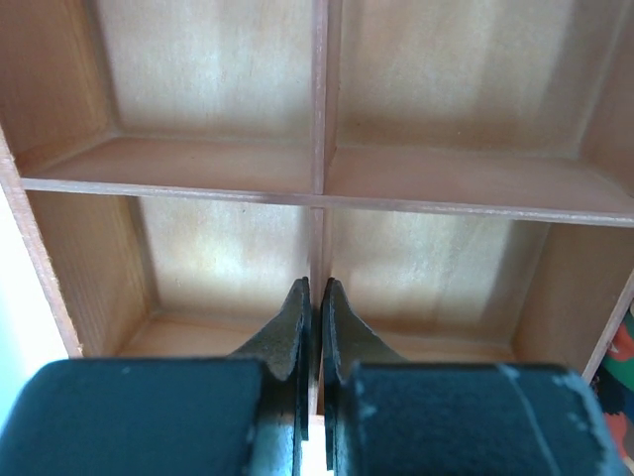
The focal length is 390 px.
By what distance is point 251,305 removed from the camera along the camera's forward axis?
0.592ft

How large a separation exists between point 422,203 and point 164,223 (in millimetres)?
111

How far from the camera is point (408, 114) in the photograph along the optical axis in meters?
0.142

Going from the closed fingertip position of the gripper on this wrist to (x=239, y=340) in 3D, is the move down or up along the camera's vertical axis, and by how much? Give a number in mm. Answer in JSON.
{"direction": "down", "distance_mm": 27}

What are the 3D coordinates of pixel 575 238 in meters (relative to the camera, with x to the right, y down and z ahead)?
(0.088, 0.000, 0.135)

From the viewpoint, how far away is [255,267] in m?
0.169

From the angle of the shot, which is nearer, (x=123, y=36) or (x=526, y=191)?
(x=526, y=191)

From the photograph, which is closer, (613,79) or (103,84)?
(613,79)

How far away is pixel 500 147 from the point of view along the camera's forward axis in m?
0.142

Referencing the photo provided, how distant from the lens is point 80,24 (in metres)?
0.136

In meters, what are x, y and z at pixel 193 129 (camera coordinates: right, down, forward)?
(-0.050, -0.043, 0.151)

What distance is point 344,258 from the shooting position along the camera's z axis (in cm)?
16.2

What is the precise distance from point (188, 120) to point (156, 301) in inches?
3.47

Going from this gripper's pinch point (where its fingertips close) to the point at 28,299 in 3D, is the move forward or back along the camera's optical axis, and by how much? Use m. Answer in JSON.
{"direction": "forward", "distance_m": 0.051}

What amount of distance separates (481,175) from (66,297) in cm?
14.7

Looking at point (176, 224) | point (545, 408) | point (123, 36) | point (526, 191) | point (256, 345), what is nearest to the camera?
point (545, 408)

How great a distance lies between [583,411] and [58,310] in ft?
0.505

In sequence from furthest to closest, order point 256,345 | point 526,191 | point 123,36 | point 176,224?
point 176,224
point 123,36
point 526,191
point 256,345

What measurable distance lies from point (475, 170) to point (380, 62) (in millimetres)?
49

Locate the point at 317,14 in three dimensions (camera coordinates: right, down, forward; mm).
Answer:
(-1, -54, 92)

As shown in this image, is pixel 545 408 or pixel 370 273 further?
pixel 370 273

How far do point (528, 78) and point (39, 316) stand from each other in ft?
0.829

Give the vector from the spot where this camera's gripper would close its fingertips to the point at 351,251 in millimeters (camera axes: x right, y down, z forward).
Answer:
(13, -14, 11)

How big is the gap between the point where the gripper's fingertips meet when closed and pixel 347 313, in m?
0.043

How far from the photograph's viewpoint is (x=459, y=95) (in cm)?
13.8

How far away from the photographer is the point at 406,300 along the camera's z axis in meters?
0.172

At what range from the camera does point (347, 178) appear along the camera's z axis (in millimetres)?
120
